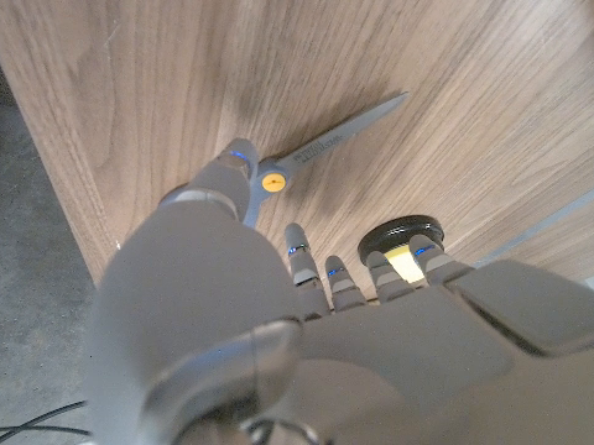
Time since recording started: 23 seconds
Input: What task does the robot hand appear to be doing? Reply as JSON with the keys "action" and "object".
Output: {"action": "reaching for or picking up", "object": "scissors"}
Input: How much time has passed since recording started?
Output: 23 seconds
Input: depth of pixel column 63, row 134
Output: Roughly 16.2 cm.
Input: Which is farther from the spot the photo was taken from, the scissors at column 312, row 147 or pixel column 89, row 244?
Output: Pixel column 89, row 244.
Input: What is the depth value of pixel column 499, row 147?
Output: Roughly 22.2 cm.
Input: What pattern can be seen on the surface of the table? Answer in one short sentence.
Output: The table has a streaky wood-grain pattern.
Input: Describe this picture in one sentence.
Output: A grey robotic hand hovers over a wooden table holding a pair of scissors and a round object with a black rim and some yellow on it.
